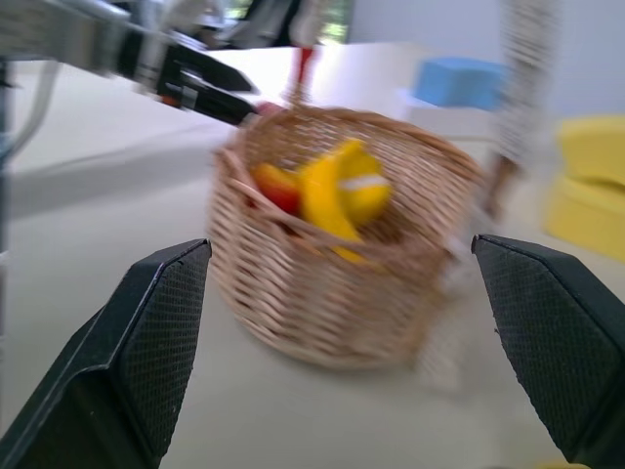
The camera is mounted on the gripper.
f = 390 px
Estimate the distance between the camera and point (171, 79). Measure in centimeters. A rough figure will do. -> 32
Point (336, 300) and point (453, 171): which one is nearer to the camera? -> point (336, 300)
How far does the camera sit from point (326, 18), in centimeters? A rough figure will do. -> 27
depth of point (172, 349)
Measure in centimeters. A rough figure will do. -> 7
